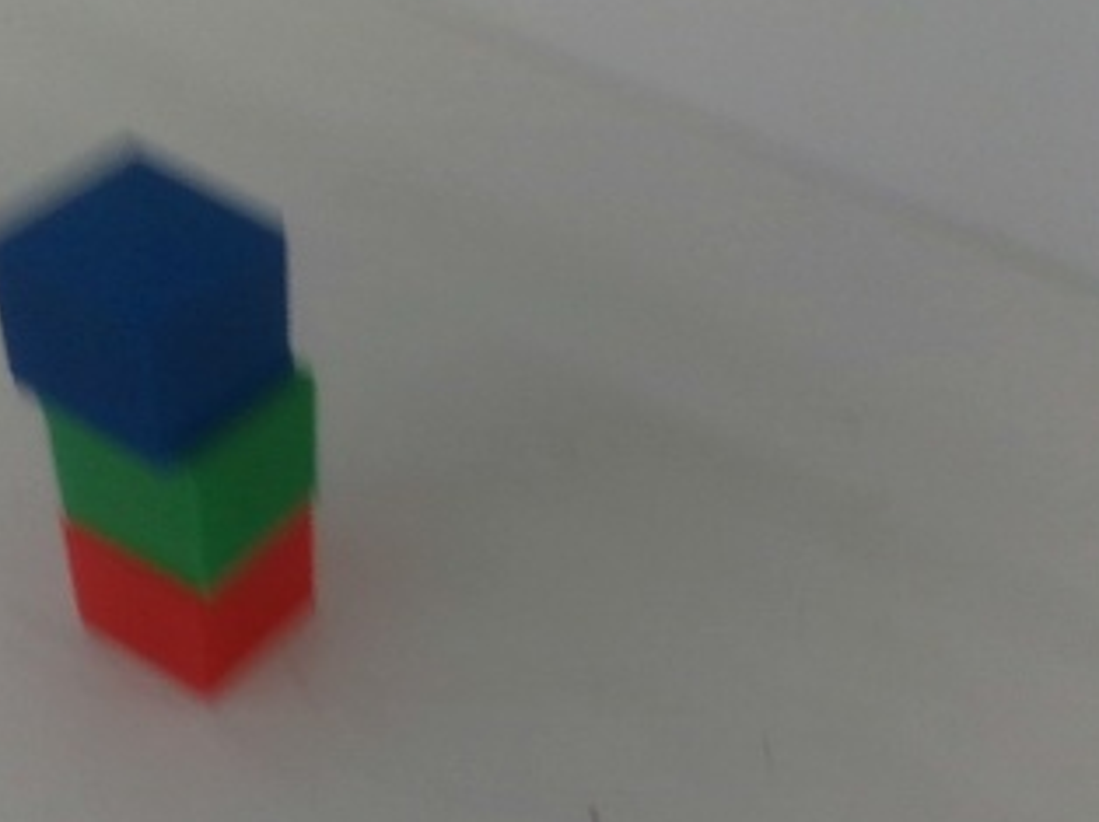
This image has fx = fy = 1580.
Q1. Cropping away the upper part of the picture bit by bit, which of the green cube at pixel 187,515 or the blue cube at pixel 138,278 is the last to remain?
A1. the green cube

Q2. In an upside-down mirrored copy of this picture, flipped only top to bottom, which half holds the blue cube at pixel 138,278: left or right?
A2. left

Q3. Scanning this photo from top to bottom, which of the blue cube at pixel 138,278 or the green cube at pixel 187,515 do you reach last?
A3. the green cube

